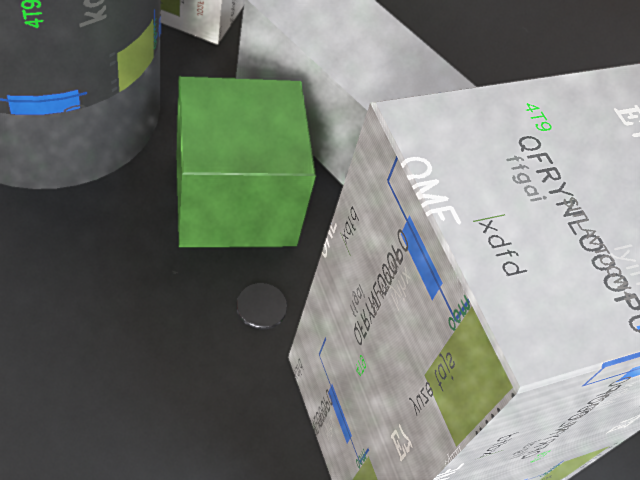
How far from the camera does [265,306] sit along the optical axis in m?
0.271

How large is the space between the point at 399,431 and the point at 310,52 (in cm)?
15.8

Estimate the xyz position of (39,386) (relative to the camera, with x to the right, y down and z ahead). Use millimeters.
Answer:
(-89, 47, 244)

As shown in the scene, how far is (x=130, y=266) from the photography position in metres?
0.273

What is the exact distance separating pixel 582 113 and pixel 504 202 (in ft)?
0.116

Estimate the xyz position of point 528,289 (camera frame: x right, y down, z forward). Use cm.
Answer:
(3.8, 0.9, 14.0)

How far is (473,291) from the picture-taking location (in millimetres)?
138

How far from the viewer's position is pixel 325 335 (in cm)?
22.0

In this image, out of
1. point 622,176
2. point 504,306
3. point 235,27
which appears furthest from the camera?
point 235,27

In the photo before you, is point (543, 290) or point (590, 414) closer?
point (543, 290)

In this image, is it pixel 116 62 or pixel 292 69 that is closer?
pixel 116 62

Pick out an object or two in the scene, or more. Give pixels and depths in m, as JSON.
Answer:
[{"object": "cube", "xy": [242, 162], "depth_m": 0.252}]

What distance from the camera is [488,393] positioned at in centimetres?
13.8

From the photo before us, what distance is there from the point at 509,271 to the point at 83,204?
0.621 feet

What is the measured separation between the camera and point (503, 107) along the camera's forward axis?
0.546 feet

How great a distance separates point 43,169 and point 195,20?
0.339 ft

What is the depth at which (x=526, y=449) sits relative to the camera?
0.177 metres

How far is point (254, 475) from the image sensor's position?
0.240 metres
